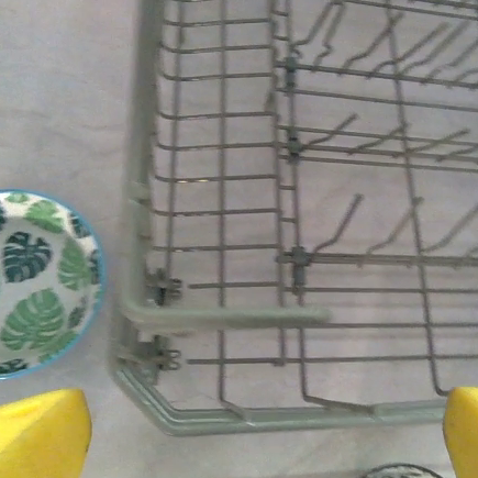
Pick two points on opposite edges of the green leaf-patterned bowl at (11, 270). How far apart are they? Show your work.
Actual span ≈ 12.1 cm
Endpoints: (11, 190), (11, 377)
Apparent span = 377 - 190 = 187 px
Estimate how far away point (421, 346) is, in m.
0.379
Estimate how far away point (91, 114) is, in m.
0.388
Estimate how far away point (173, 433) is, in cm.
19.5
